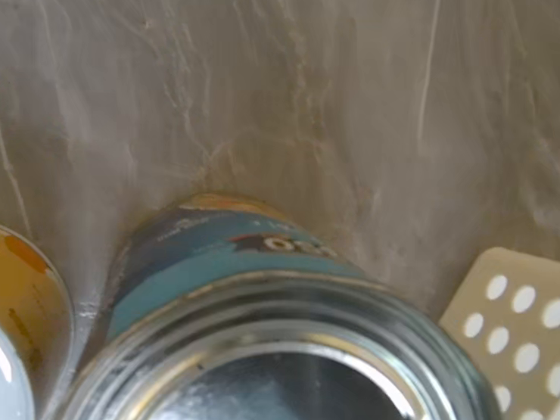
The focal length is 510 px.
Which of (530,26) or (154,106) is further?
(530,26)

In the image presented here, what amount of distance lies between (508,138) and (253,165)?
0.321 feet

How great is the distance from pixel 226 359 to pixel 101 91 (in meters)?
0.123

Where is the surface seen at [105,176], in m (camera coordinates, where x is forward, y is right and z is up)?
(0.178, -0.063, 0.011)

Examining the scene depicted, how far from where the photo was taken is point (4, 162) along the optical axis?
16.9cm

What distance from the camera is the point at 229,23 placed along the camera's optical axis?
18.2 cm

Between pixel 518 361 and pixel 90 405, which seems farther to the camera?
pixel 518 361

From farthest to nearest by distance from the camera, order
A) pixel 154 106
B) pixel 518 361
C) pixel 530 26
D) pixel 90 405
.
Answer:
pixel 530 26, pixel 154 106, pixel 518 361, pixel 90 405

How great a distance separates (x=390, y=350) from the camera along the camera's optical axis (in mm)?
86

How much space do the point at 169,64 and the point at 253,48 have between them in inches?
1.16

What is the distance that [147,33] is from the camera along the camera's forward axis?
0.579 ft

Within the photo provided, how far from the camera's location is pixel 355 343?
0.085 metres

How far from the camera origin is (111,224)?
18.0cm

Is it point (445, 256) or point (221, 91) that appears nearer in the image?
point (221, 91)

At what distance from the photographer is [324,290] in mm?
82

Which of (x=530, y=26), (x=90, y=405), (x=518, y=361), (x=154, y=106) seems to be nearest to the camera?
(x=90, y=405)

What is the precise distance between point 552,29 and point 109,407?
0.665ft

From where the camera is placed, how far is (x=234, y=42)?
183 millimetres

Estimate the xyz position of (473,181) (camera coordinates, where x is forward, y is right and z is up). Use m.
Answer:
(0.210, 0.073, 0.008)

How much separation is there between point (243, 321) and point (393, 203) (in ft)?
0.437

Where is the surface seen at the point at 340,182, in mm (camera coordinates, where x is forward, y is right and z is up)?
(198, 21, 8)

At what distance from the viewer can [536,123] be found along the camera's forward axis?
0.213m

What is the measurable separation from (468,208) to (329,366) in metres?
0.142
